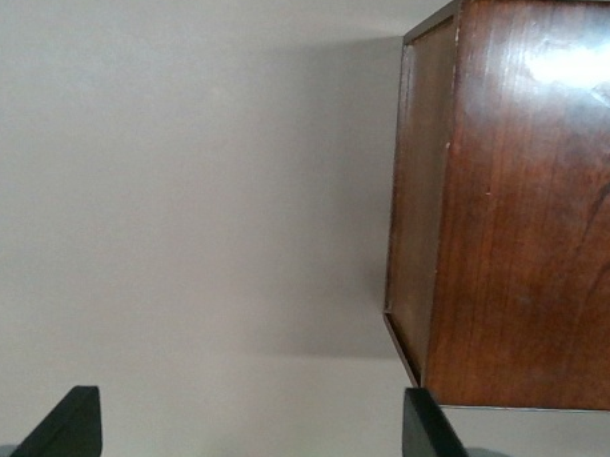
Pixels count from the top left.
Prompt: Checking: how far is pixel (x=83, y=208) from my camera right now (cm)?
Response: 63.1 cm.

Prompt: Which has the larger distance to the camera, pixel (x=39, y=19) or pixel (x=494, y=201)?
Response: Pixel (x=39, y=19).

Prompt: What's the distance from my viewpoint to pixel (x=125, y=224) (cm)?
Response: 63.7 cm.

